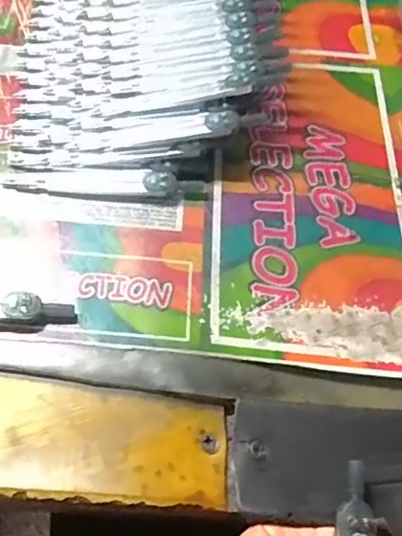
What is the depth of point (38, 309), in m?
0.262
